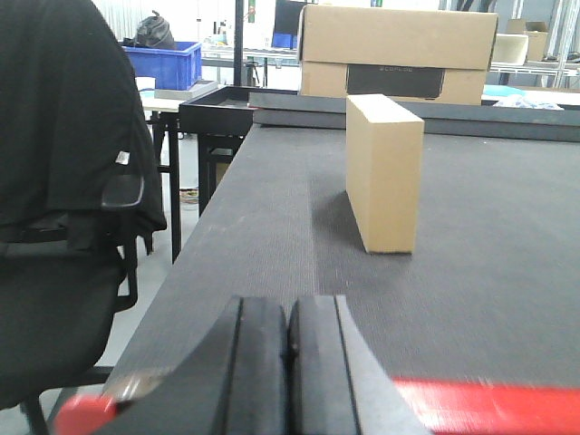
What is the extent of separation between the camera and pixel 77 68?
106.4 centimetres

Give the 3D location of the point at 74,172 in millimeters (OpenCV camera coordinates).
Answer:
(-494, -59, 1085)

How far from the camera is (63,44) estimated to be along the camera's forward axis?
41.18 inches

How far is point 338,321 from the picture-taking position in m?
0.10

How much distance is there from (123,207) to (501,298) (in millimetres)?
701

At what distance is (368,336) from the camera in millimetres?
369

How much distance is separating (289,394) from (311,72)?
3.609 feet

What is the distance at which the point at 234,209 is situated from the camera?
627 millimetres

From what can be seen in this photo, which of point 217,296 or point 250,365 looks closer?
point 250,365

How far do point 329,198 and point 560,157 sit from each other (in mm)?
609

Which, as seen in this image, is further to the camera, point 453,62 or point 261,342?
point 453,62

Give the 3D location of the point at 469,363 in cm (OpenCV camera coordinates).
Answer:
(14.5, 12.7, 34.4)

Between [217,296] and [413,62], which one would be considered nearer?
[217,296]

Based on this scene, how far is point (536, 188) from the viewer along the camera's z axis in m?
0.77

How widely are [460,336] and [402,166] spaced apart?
0.17 metres

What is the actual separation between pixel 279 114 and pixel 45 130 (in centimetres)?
56.0

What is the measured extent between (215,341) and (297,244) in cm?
44.0

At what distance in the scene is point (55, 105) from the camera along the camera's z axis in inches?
41.93

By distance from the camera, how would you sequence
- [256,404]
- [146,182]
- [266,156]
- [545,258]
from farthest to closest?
[146,182], [266,156], [545,258], [256,404]

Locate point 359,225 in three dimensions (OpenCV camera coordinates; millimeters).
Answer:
(98, 35, 553)

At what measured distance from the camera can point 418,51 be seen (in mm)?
1091

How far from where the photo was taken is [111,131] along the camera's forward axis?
1.12 metres

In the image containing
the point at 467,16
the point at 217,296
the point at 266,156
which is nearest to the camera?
the point at 217,296
